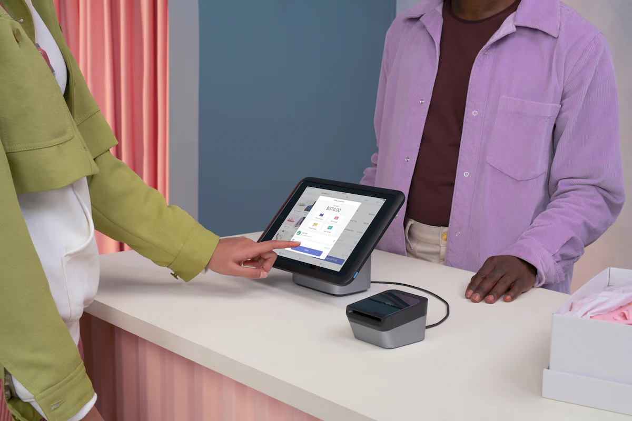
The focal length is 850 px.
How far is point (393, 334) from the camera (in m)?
1.321
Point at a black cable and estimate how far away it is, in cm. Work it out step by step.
Pixel: (427, 293)
Edge pixels: (372, 281), (449, 315)
Span in the image = √((449 − 372)² + (315 − 281)²) = 84 px
Physical span ≈ 14.9 cm
Distance from the camera = focal length × physical span ÷ span in the image = 850 × 14.9 ÷ 84 = 150.8 cm
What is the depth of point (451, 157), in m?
1.983
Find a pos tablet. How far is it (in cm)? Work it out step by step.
Pixel: (332, 232)
Edge pixels: (282, 269), (397, 190)
Span in the image = √((397 − 282)² + (269 − 190)²) = 140 px
Physical span ≈ 25.8 cm
Distance from the camera = focal length × physical span ÷ span in the image = 850 × 25.8 ÷ 140 = 156.6 cm
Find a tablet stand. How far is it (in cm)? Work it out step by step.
Pixel: (335, 289)
Edge pixels: (294, 282), (370, 279)
Span in the image = √((370 − 294)² + (282 − 279)²) = 76 px
Physical span ≈ 14.0 cm
Distance from the camera = focal length × physical span ÷ span in the image = 850 × 14.0 ÷ 76 = 156.6 cm
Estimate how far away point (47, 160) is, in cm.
122.9
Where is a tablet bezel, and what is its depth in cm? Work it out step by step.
Pixel: (363, 241)
Edge pixels: (275, 262), (404, 199)
Span in the image = √((404 − 275)² + (262 − 199)²) = 144 px
Physical span ≈ 25.9 cm
Distance from the camera = focal length × physical span ÷ span in the image = 850 × 25.9 ÷ 144 = 152.9 cm
